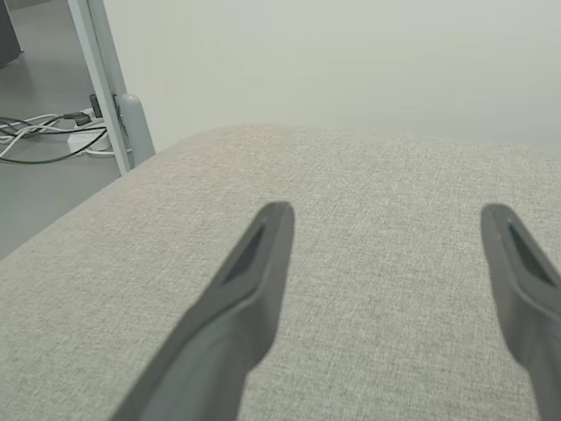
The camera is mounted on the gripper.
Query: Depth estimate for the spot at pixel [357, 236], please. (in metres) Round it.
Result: About 0.30 metres from the camera.
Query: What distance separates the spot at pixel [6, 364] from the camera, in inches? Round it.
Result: 11 inches from the camera.
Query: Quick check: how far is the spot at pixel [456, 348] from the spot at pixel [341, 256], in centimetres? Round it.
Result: Around 9 centimetres, point to point.
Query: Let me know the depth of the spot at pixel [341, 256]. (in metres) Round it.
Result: That's 0.29 metres.
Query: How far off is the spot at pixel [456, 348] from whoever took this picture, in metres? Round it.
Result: I'd estimate 0.22 metres.
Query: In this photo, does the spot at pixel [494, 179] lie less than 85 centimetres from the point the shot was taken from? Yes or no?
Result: yes
